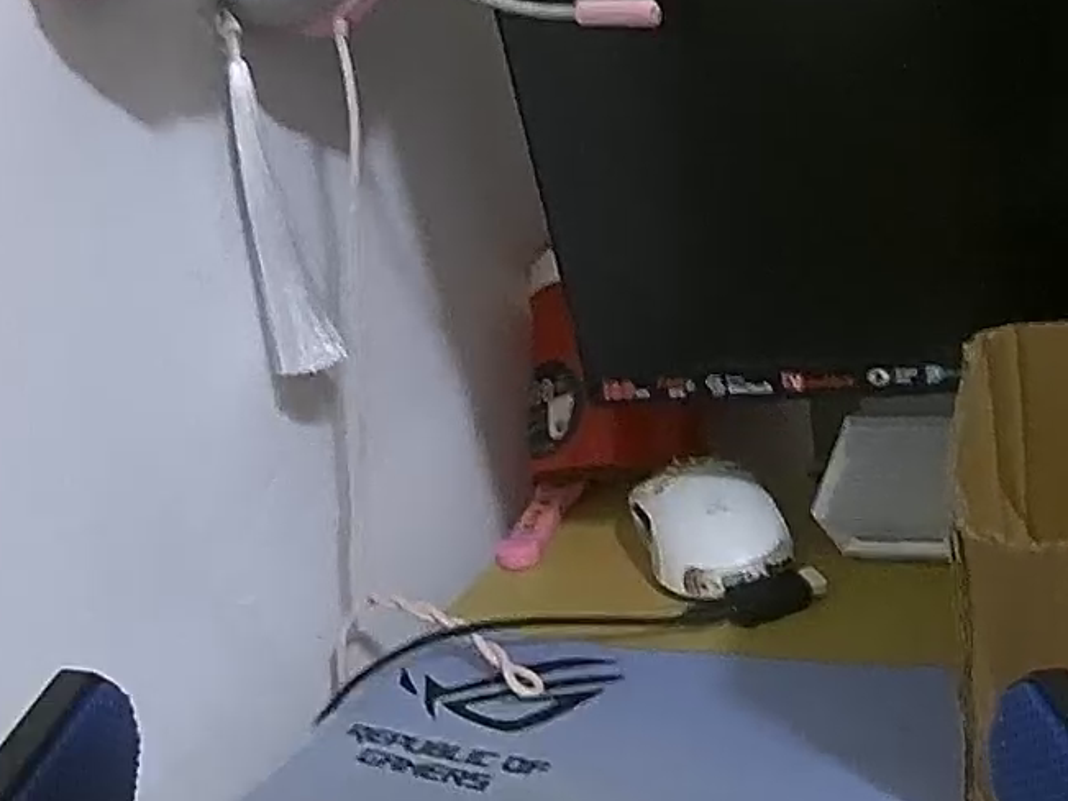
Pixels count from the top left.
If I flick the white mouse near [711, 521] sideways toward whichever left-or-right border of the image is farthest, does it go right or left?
left
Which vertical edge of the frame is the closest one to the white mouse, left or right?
right
